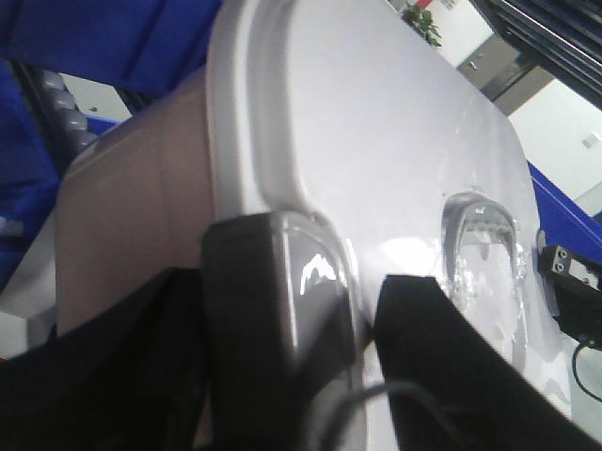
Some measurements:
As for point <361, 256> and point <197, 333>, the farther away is point <361, 256>.
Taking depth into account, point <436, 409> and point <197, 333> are 4.7 cm apart.
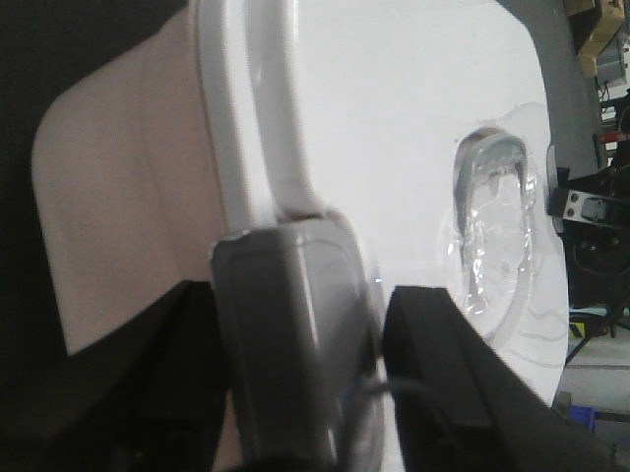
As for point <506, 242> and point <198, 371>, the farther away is point <506, 242>.
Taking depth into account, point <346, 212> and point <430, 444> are 5.4 cm apart.
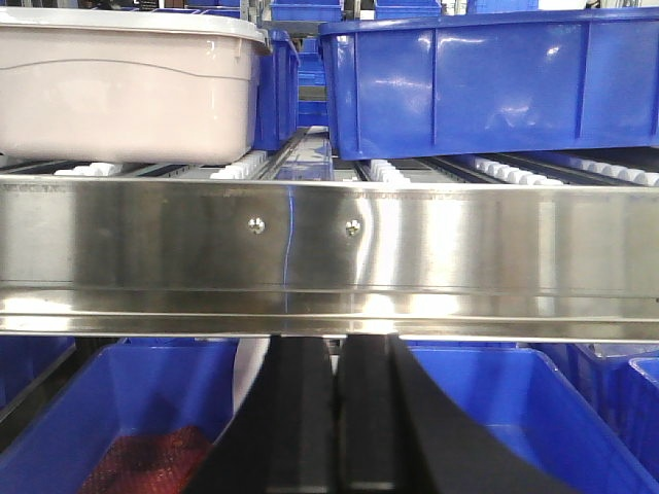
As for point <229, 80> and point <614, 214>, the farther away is point <229, 80>.
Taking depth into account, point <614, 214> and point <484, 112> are 38.6 cm apart.
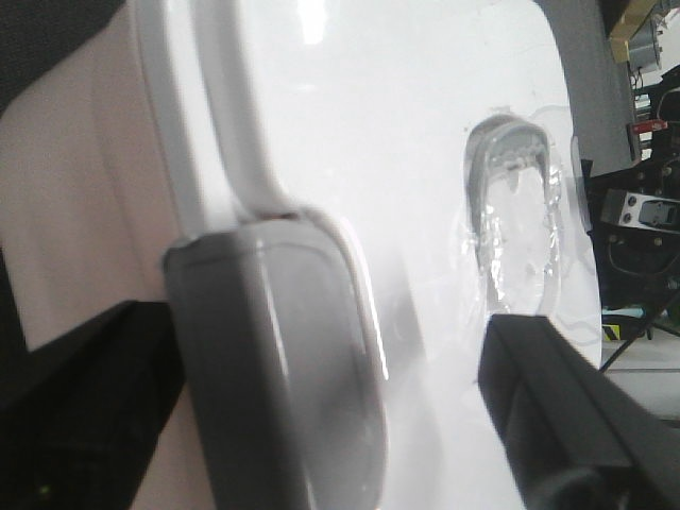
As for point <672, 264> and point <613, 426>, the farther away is point <672, 264>.
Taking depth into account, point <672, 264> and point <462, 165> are 25.8 cm apart.
